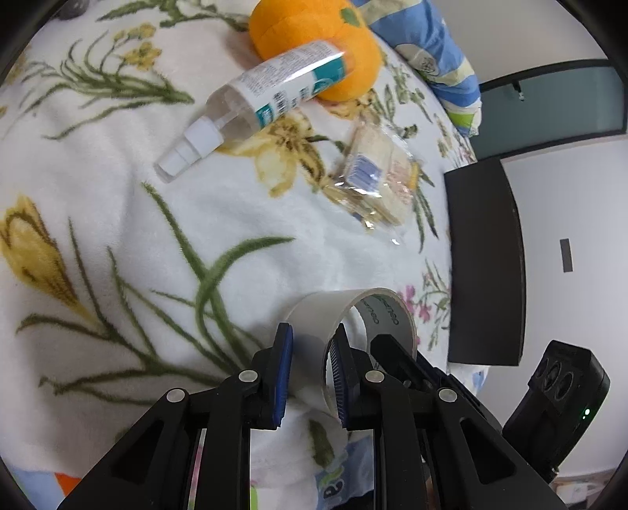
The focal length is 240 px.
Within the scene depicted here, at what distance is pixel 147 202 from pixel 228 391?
0.100 metres

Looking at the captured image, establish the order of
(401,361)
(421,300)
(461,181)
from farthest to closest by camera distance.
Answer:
(461,181), (421,300), (401,361)

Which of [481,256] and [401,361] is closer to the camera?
[401,361]

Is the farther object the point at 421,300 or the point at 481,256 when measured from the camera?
the point at 481,256

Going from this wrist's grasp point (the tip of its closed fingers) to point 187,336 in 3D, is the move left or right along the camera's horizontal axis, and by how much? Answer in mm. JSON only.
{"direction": "left", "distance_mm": 63}

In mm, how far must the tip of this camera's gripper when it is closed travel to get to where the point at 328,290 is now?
44

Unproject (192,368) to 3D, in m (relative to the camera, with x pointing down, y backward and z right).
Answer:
(0.052, -0.106, -0.062)

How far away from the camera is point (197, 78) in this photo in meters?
0.118

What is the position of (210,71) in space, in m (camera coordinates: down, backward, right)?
(-0.146, -0.124, -0.075)

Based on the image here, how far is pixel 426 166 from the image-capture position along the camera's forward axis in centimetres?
31.1

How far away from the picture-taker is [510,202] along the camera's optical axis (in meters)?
0.256

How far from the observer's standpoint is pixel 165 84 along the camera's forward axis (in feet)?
0.340

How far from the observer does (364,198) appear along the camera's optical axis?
0.192m

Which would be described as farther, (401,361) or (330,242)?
(330,242)

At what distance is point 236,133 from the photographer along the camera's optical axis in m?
0.120

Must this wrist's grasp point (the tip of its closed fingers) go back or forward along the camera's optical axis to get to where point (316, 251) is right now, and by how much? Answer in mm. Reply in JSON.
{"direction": "forward", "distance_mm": 35}

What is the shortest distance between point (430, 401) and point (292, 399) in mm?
95

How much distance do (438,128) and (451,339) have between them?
1.403 ft

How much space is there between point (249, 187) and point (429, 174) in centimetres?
29.1

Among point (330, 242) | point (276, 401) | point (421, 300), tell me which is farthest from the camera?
point (421, 300)

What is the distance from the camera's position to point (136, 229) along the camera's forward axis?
0.319 ft

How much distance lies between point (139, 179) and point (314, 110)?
6.05 inches

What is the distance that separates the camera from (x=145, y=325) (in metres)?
0.095

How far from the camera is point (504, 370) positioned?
1.332m

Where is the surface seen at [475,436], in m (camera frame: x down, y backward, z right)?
(0.052, -0.048, 0.051)

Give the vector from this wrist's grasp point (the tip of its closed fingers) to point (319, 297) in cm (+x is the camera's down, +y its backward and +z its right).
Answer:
(-1.7, -1.1, 0.5)

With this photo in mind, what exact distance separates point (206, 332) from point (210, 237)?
0.166 feet
